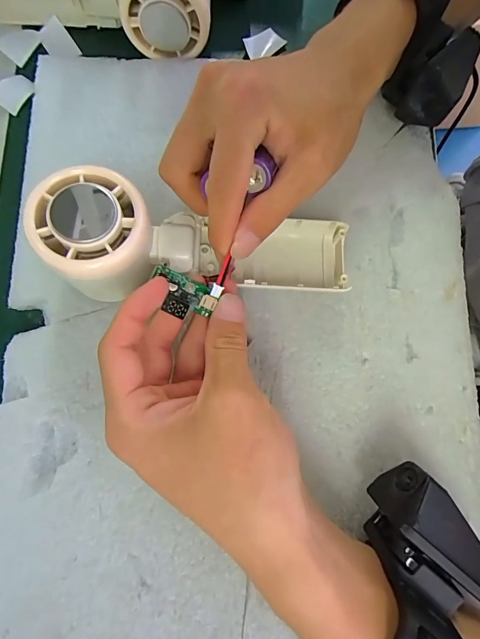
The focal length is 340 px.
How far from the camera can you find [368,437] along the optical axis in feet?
0.647

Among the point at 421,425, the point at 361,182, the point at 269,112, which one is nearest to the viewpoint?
the point at 269,112

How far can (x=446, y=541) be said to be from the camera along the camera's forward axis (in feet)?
0.500

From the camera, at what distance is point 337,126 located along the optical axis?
159 mm

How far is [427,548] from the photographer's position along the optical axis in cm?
14.9

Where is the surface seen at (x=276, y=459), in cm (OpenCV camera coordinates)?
(1.4, 5.4, 13.1)

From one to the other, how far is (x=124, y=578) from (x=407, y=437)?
174 mm

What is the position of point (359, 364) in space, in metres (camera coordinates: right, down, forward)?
(0.072, 0.027, 0.206)

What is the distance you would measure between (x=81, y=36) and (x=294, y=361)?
11.00 inches

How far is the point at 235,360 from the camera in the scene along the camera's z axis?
15.1 centimetres

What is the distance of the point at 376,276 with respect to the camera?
21.5cm

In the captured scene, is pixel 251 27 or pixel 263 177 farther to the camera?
pixel 251 27

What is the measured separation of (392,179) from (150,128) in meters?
0.165

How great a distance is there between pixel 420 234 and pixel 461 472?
0.144m

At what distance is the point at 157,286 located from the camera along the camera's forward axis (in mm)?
161

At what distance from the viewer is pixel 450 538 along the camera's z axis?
154 millimetres

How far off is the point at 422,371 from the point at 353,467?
0.070m

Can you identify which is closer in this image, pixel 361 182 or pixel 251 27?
pixel 361 182

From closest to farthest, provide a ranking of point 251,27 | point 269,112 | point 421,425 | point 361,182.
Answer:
point 269,112
point 421,425
point 361,182
point 251,27

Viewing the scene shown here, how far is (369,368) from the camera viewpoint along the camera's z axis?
0.675 ft

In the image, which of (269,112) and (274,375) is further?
(274,375)

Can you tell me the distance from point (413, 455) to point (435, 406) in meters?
0.031

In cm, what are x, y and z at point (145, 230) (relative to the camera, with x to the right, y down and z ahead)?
(-4.6, -4.3, 16.7)
